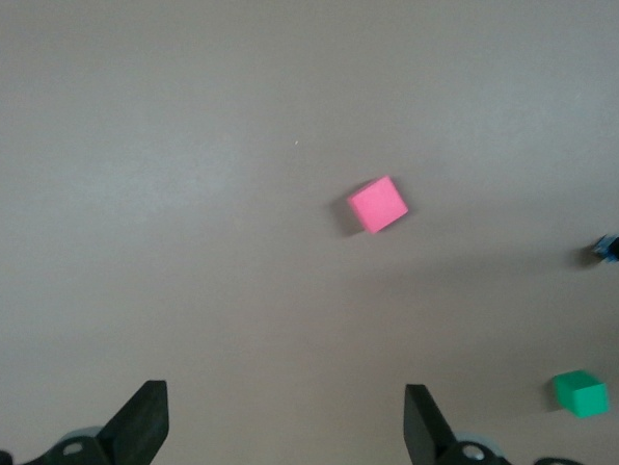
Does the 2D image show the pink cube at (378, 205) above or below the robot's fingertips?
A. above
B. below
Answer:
A. above
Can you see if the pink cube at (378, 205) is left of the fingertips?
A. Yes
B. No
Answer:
B. No
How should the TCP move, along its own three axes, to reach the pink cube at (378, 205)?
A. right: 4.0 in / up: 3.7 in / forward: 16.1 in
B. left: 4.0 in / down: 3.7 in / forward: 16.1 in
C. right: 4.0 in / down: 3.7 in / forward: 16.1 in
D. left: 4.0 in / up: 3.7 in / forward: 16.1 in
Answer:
A. right: 4.0 in / up: 3.7 in / forward: 16.1 in
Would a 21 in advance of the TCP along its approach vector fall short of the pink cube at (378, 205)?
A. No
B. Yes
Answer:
A. No
